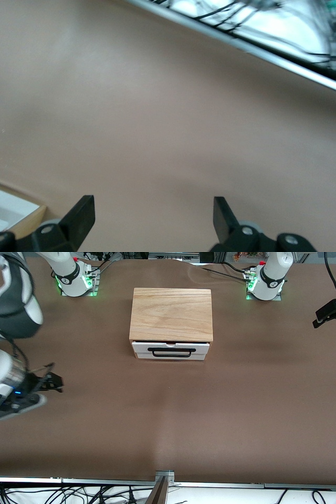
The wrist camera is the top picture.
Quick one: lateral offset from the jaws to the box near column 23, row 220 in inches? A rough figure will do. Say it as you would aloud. Left twelve inches
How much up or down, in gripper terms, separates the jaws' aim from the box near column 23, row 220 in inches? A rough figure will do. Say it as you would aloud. Down seven inches
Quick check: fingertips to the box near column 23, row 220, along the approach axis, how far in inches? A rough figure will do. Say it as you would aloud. Ten inches
